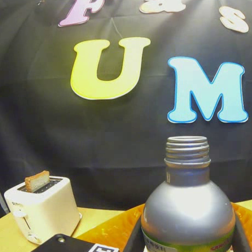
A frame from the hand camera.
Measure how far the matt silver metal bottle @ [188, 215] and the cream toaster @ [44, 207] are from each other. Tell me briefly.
Estimated: 33.0 cm.
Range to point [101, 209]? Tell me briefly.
Close to 59.3 cm.
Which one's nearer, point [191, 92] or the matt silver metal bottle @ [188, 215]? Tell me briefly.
The matt silver metal bottle @ [188, 215], it seems.
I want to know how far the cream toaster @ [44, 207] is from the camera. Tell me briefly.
I'd estimate 30.5 cm.
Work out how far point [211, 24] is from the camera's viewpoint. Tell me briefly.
64.4 cm, roughly.
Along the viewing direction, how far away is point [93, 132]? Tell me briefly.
Estimated at 61.8 cm.
